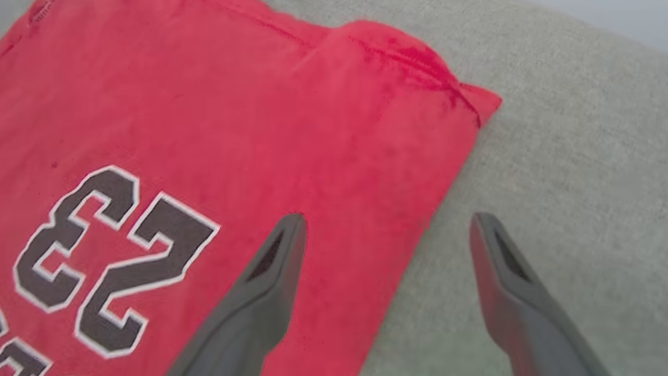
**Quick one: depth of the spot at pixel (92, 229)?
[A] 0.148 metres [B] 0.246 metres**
[B]

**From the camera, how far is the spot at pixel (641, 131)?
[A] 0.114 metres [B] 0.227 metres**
[B]

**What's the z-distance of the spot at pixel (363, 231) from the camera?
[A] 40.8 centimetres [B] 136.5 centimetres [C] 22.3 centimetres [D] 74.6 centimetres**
[C]

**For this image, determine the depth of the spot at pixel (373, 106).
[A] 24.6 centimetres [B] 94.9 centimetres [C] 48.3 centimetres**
[A]

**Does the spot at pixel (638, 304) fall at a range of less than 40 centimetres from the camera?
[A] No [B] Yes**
[B]

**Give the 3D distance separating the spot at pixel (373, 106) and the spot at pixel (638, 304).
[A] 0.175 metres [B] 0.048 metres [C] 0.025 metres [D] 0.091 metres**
[A]

